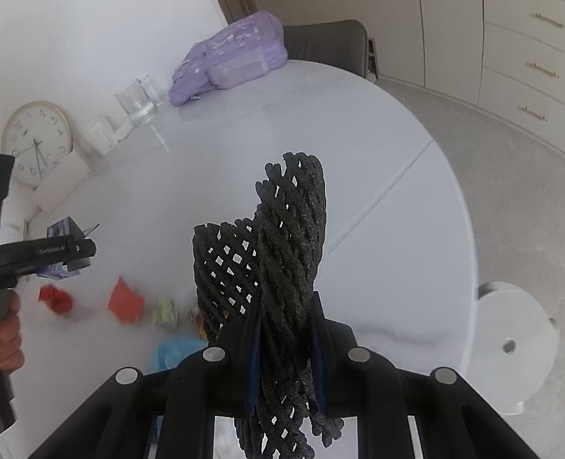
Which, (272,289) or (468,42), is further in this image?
(468,42)

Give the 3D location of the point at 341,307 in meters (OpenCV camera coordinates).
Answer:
(0.059, 0.078, 0.273)

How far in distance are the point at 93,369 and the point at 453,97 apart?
2.101m

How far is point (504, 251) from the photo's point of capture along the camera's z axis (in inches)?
35.95

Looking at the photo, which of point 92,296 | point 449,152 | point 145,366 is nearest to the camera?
point 145,366

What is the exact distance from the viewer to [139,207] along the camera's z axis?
47.1cm

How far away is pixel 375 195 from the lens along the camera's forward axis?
339 millimetres

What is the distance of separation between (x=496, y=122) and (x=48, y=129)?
84.50 inches

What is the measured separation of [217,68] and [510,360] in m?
0.930

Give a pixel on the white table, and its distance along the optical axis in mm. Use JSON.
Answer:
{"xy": [377, 157], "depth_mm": 374}

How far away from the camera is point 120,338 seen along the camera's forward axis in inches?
12.67

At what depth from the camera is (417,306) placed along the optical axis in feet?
0.820

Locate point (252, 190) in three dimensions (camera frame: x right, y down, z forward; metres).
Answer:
(-0.043, -0.056, 0.404)

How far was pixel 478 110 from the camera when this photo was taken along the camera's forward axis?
1.380 m

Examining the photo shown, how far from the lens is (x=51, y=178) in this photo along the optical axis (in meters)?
0.579

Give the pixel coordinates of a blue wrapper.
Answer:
(59, 229)

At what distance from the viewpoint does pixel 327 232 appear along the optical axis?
328mm

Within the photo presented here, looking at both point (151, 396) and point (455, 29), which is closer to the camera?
point (151, 396)

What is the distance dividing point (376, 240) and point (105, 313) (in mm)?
390
